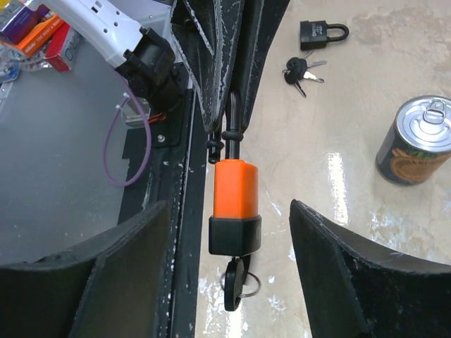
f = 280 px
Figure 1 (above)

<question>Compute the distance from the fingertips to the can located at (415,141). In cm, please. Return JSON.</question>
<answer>{"answer_cm": 26.0}</answer>
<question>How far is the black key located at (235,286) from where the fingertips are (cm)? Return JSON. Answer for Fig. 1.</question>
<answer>{"answer_cm": 4.3}</answer>
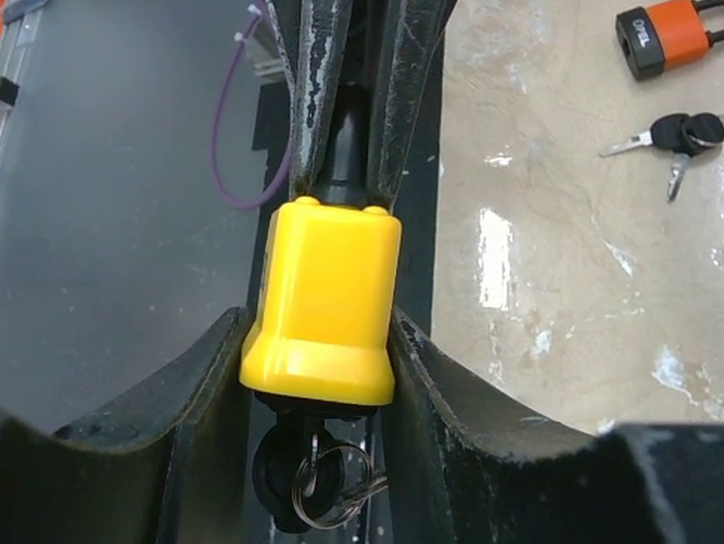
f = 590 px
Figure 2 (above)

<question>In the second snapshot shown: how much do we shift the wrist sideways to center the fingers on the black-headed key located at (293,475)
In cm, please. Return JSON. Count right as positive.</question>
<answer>{"right_cm": -0.4}</answer>
